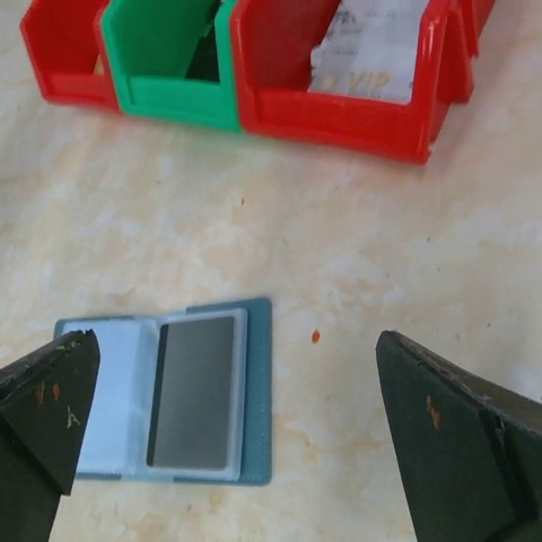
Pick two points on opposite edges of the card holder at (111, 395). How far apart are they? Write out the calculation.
True span ≈ 10.0 cm
Opposite edges: (163, 314), (163, 481)
Apparent span = 481 - 314 = 167 px
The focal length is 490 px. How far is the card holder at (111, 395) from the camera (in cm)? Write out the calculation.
Depth = focal length * true span / apparent span = 490 * 10.0 / 167 = 29.3 cm
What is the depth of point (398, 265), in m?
0.260
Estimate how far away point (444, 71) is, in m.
0.245
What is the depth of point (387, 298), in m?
0.257
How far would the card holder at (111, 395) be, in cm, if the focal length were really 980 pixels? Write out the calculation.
Depth = focal length * true span / apparent span = 980 * 10.0 / 167 = 58.7 cm
